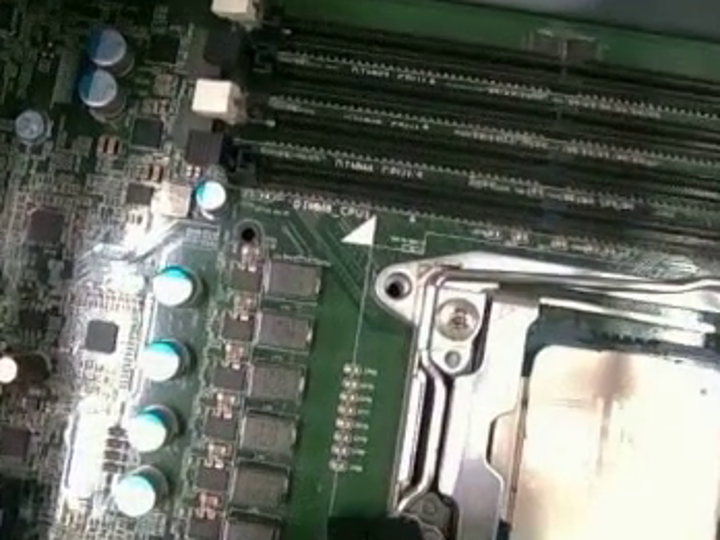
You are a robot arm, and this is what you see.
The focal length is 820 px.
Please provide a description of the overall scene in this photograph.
The photograph shows a close view of a green circuit board with a metal processor socket at the lower right and long, dark memory slots across the top. Round capacitors, rows of grey rectangular components and many small electronic parts occupy the left side. Bright reflections appear on the metal surfaces and on some of the components.

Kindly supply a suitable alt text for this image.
Close-up of a computer motherboard showing a processor socket, memory slots and capacitors.

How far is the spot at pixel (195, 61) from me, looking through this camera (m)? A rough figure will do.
Its depth is about 0.18m.

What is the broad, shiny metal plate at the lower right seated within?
A metal socket frame

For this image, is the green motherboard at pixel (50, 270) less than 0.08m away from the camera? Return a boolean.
False

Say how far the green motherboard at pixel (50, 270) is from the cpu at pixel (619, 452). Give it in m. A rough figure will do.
Looks like 0.12m.

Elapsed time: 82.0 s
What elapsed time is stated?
The stated elapsed time is 82.0 s.

